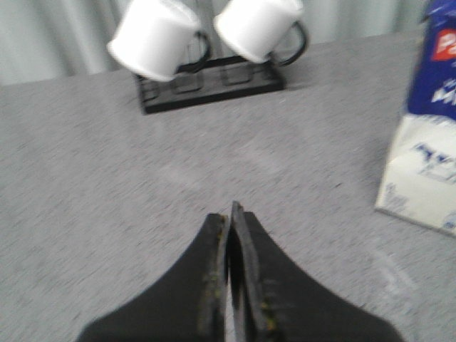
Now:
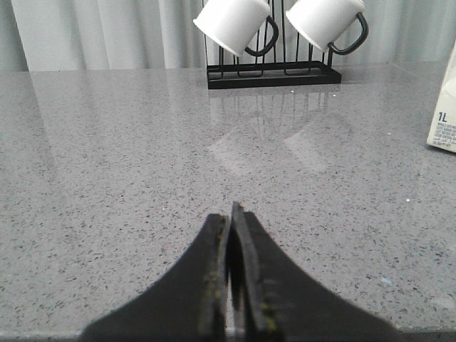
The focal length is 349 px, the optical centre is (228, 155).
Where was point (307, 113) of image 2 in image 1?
[251, 152]
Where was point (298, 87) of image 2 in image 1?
[241, 100]
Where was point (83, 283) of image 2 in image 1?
out of view
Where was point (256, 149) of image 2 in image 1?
hidden
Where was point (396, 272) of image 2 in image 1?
out of view
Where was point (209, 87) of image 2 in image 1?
[146, 111]
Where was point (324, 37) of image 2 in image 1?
[262, 49]
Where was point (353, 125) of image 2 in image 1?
[298, 169]
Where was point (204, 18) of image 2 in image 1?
[123, 45]
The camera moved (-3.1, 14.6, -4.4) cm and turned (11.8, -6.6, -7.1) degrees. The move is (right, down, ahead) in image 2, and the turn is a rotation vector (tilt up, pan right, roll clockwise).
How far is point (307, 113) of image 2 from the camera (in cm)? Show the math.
Same point in image 1: (251, 152)
Lens distortion: small
With the camera's turn undone = (251, 152) rotated by (-11.8, 6.6, 7.1) degrees = (288, 231)
Parallax in y = 231 - 113 = 118 px
Pixels from centre = 231 - 155 = 76 px
Depth = (focal length * move down - pixels from centre * move ahead) / parallax = (349 * 14.6 - 76 * (-4.4)) / 118 = (5095.4 - (-334.4)) / 118 = 5429.8 / 118 = 46.0 cm
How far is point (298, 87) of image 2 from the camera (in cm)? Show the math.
Same point in image 1: (241, 100)
Lens distortion: small
With the camera's turn undone = (241, 100) rotated by (-11.8, 6.6, 7.1) degrees = (284, 177)
Parallax in y = 177 - 87 = 90 px
Pixels from centre = 177 - 155 = 22 px
Depth = (focal length * move down - pixels from centre * move ahead) / parallax = (349 * 14.6 - 22 * (-4.4)) / 90 = (5095.4 - (-96.8)) / 90 = 5192.2 / 90 = 57.7 cm
